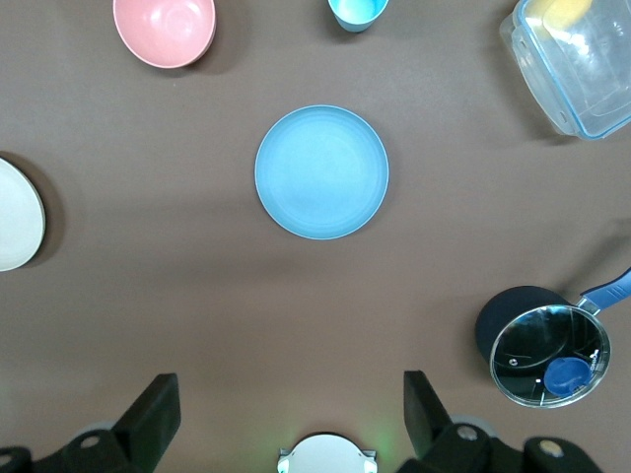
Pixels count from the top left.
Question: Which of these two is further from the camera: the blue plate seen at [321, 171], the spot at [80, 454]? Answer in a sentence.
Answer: Of the blue plate seen at [321, 171] and the spot at [80, 454], the more distant from the viewpoint is the blue plate seen at [321, 171].

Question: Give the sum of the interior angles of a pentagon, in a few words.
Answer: 540 degrees

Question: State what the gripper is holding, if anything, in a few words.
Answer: nothing

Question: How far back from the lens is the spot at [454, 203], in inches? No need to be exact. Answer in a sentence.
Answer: Relative to the camera, the spot at [454, 203] sits at a depth of 23 inches.

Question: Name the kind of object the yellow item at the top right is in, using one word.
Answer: container

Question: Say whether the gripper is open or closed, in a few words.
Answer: open

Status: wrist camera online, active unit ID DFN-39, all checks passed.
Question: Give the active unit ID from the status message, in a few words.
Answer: DFN-39

